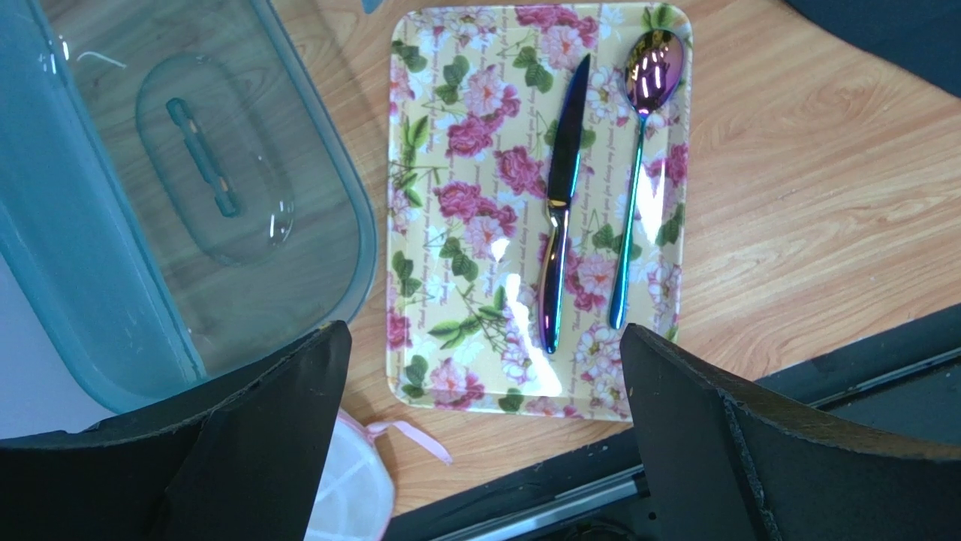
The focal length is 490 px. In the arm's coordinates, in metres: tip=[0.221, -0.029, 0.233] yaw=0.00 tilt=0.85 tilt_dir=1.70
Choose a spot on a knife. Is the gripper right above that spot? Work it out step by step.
Knife: pixel (565, 156)
Where the gripper would land: (528, 289)
Offset right in the picture ≈ 0.026 m
Offset up in the picture ≈ 0.098 m
Picture right, in the arm's axes = (cos(yaw), sin(yaw)) = (cos(0.00), sin(0.00)) = (1.000, 0.000)
Picture up, in the arm's axes = (-sin(yaw), cos(yaw)) = (0.000, 1.000)
Move = offset right · picture right + offset up · picture up = 0.026 · (1.000, 0.000) + 0.098 · (0.000, 1.000) = (0.026, 0.098) m
Goal = tip + move = (0.221, -0.029) + (0.026, 0.098) = (0.247, 0.069) m
Length of the move = √(0.026² + 0.098²) = 0.101 m
Lined up (within 0.02 m)? 0.101 ≥ 0.02, so no
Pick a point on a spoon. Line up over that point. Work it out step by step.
Spoon: pixel (655, 58)
Where the gripper would land: (528, 289)
Offset right in the picture ≈ 0.087 m
Offset up in the picture ≈ 0.163 m
Picture right, in the arm's axes = (cos(yaw), sin(yaw)) = (cos(0.00), sin(0.00)) = (1.000, 0.000)
Picture up, in the arm's axes = (-sin(yaw), cos(yaw)) = (0.000, 1.000)
Move = offset right · picture right + offset up · picture up = 0.087 · (1.000, 0.000) + 0.163 · (0.000, 1.000) = (0.087, 0.163) m
Goal = tip + move = (0.221, -0.029) + (0.087, 0.163) = (0.308, 0.134) m
Length of the move = √(0.087² + 0.163²) = 0.185 m
Already lined up (within 0.02 m)? 0.185 ≥ 0.02, so no
